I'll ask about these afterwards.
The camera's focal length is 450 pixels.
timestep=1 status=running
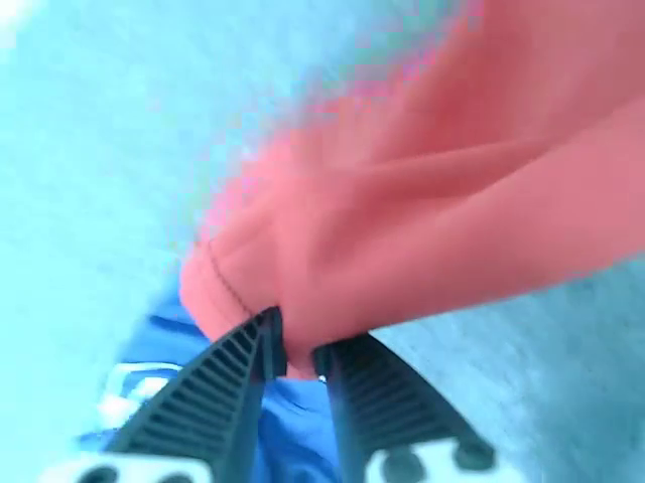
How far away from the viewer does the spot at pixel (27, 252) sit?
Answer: 0.365 m.
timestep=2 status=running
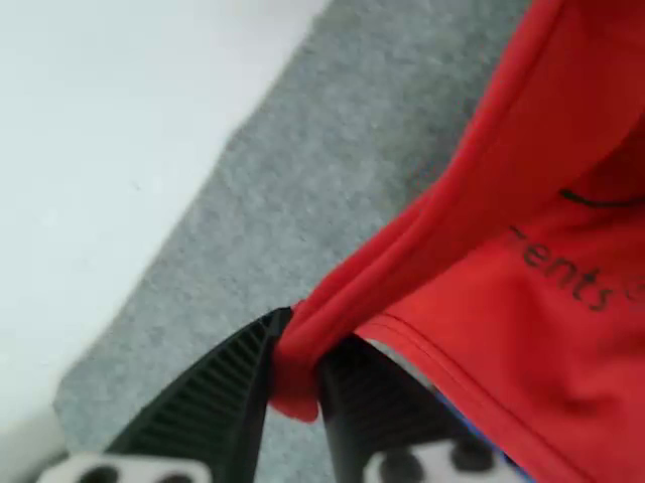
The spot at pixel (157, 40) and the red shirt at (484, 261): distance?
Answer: 0.242 m.
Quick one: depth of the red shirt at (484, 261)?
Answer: 0.229 m.
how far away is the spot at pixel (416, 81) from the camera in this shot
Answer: 0.280 m.
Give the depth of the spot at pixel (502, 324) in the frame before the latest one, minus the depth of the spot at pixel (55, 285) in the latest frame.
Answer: -0.147 m.
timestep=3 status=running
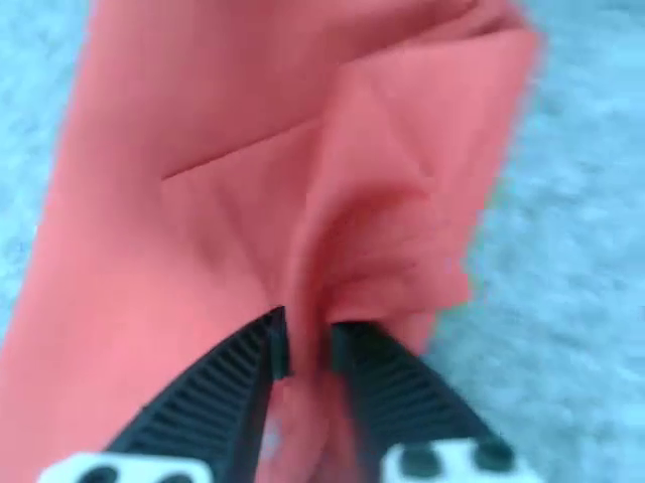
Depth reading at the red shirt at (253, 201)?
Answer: 0.136 m.
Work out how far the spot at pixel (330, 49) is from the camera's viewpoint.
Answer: 0.125 m.
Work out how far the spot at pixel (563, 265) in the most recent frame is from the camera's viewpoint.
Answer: 0.136 m.
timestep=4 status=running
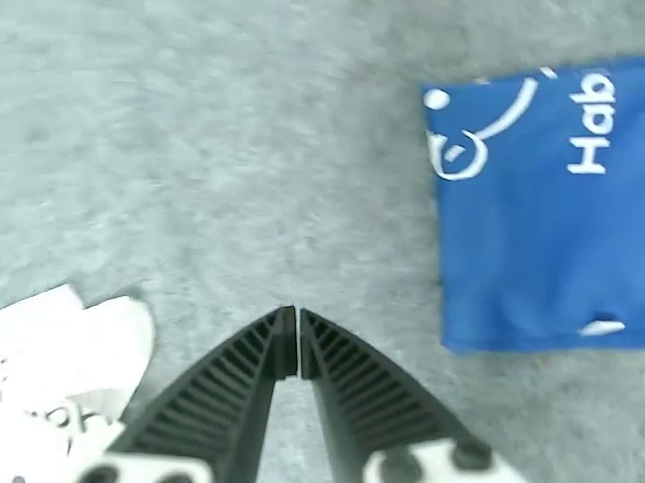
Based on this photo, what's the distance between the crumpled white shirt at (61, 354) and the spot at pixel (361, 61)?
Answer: 0.263 m.
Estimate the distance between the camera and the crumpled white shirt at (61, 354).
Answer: 0.292 m.
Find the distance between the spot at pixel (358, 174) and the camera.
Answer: 0.275 m.
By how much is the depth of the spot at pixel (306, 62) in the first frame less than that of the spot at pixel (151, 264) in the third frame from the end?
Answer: 0.142 m.
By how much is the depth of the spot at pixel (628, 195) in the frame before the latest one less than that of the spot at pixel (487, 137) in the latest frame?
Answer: 0.123 m.
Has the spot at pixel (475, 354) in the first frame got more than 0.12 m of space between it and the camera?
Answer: Yes.
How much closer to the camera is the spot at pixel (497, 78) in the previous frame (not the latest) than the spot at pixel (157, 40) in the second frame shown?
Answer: 0.175 m.
